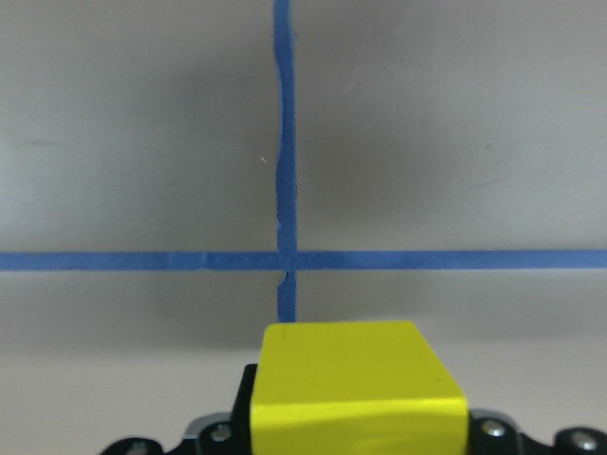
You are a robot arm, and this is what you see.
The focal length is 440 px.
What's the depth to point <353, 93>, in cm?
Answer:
21.5 centimeters.
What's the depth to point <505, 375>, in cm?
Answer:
23.8 centimeters.
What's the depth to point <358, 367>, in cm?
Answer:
12.2 centimeters.
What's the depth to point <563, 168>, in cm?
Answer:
22.3 centimeters.
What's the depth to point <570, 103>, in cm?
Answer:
21.8 centimeters.
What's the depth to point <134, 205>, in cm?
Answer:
22.1 centimeters.
